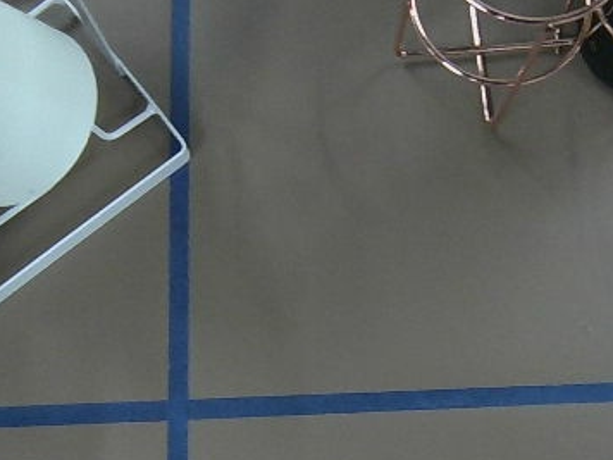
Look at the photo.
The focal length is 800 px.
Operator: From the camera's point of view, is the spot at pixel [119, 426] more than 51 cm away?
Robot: No.
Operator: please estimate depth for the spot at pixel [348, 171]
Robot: 41.4 cm.
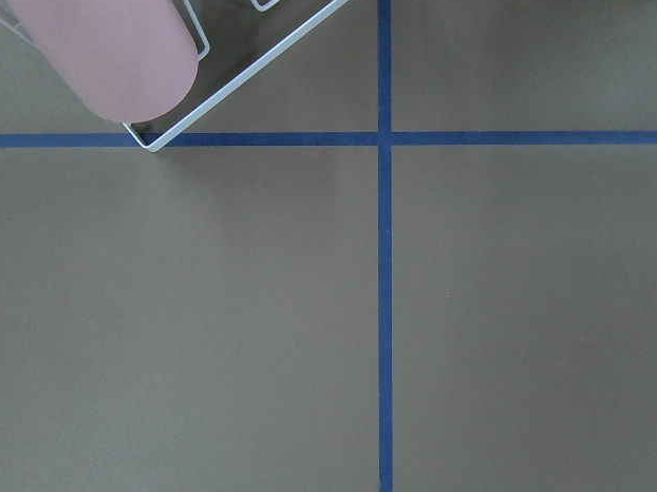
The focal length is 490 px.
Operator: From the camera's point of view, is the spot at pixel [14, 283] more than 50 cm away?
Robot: No.
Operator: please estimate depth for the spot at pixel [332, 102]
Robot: 35.9 cm.
